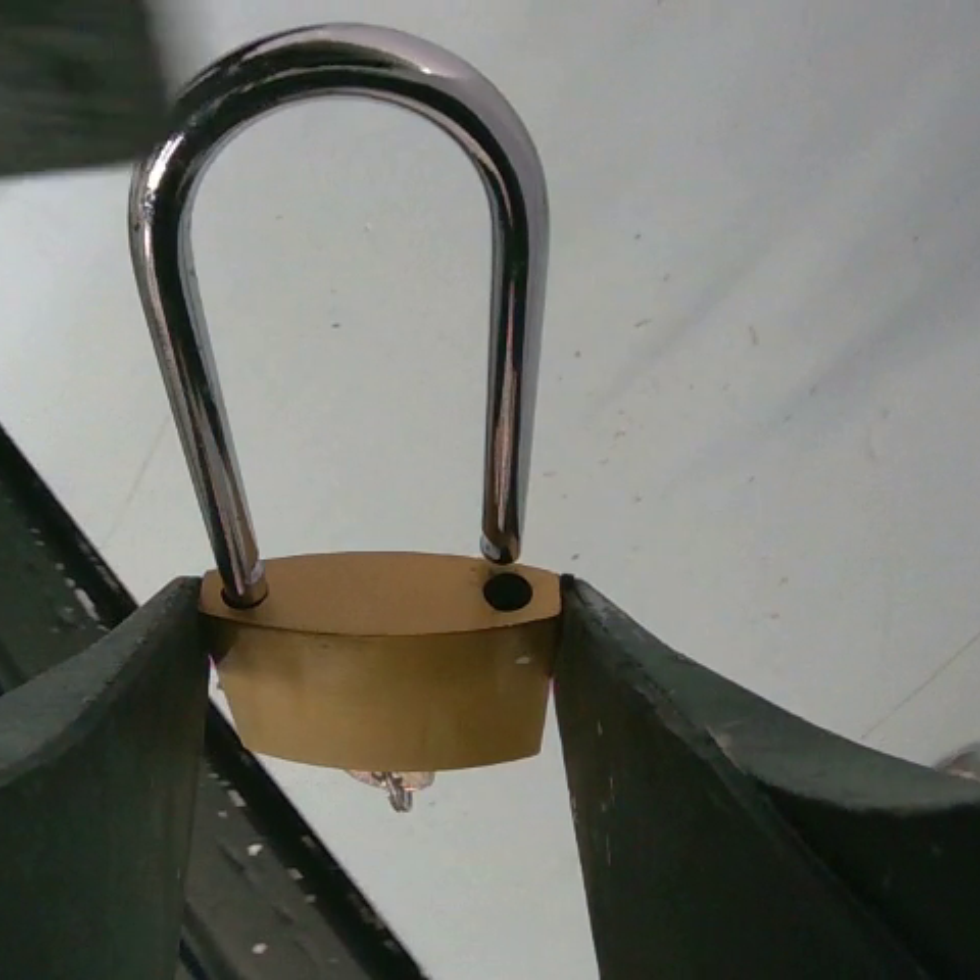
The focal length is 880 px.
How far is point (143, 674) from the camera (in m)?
0.099
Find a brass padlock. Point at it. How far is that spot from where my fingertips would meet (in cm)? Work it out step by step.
Where the fingertips would meet: pixel (383, 594), depth ~ 14.9 cm
Brass padlock: pixel (382, 654), depth ~ 13.2 cm
Forward = object depth - fingertip depth = 13.2 - 14.9 = -1.7 cm
Right of the fingertips ~ 0.0 cm
Down from the fingertips ~ 0.7 cm
Distance = sqrt(forward**2 + right**2 + down**2) = sqrt((-1.7)**2 + 0.0**2 + 0.7**2) = 1.8 cm
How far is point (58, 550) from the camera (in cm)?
37.0
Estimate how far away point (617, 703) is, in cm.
10.0
